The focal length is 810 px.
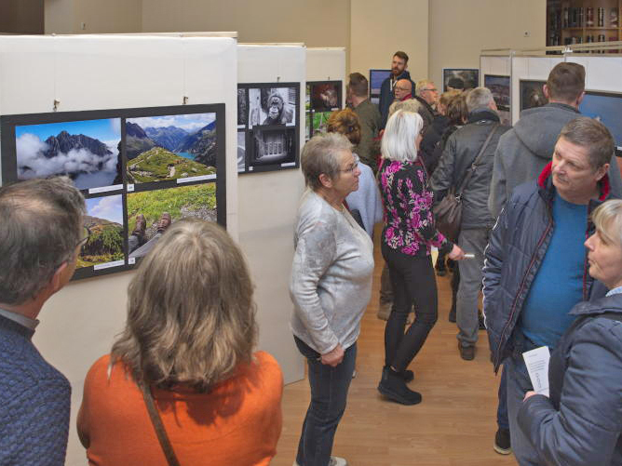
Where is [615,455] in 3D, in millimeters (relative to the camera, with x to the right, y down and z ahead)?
(757, 552, 1992)

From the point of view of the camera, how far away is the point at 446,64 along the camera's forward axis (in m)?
14.1

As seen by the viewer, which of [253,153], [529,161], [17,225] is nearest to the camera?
[17,225]

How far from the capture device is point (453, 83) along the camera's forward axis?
9142mm

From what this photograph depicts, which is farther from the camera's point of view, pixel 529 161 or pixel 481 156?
pixel 481 156

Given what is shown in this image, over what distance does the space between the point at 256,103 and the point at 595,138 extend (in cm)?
237

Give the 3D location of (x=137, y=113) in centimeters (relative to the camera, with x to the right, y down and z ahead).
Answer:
(-72, -50, 335)

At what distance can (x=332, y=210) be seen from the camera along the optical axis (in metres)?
3.20

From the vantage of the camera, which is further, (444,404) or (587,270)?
(444,404)

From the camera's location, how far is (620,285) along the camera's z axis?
208 cm

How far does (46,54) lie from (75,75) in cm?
14

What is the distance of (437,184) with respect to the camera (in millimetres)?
5492

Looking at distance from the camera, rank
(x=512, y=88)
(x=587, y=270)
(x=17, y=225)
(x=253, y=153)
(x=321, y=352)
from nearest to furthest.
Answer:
(x=17, y=225), (x=587, y=270), (x=321, y=352), (x=253, y=153), (x=512, y=88)

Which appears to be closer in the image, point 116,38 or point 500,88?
point 116,38

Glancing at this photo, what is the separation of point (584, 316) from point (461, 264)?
11.9 feet

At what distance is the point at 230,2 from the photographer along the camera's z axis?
14.4m

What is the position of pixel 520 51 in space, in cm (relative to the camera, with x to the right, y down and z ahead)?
(196, -169, 749)

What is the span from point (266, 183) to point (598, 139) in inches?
96.4

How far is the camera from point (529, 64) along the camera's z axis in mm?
6772

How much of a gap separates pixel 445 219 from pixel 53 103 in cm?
306

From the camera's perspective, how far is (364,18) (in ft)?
44.8

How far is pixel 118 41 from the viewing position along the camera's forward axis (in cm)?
325

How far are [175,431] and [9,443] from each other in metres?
0.34
